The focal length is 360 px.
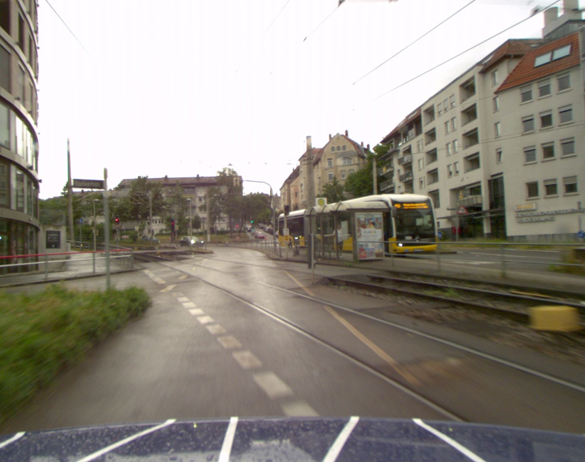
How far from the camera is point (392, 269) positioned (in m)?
14.2

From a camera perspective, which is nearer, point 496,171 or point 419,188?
point 496,171

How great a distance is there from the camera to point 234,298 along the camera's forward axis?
30.5 ft

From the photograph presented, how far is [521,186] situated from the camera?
36539 mm

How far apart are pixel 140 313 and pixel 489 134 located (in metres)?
45.0

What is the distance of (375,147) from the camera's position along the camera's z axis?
79.8m

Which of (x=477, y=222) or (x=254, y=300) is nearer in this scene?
(x=254, y=300)

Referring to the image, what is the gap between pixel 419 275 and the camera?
1268cm

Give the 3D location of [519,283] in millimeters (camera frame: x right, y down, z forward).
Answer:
(5879, 1424, 10648)

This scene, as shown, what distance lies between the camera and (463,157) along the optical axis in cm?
4632

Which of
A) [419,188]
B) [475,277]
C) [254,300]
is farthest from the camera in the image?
[419,188]

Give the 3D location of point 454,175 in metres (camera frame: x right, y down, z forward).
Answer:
(19.28, -6.78, 48.24)

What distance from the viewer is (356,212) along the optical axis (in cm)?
1582

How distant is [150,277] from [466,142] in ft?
140

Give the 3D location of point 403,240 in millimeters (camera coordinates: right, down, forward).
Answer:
(5036, 483, 18103)

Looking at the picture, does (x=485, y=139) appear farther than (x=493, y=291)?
Yes

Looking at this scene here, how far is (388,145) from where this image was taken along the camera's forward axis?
3011 inches

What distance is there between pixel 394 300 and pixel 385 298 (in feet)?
0.82

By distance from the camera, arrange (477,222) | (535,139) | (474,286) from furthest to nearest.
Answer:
1. (477,222)
2. (535,139)
3. (474,286)

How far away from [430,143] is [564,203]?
21542mm

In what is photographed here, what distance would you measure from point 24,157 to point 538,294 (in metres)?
21.1

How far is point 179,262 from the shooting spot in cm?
2046

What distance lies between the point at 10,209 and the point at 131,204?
146ft
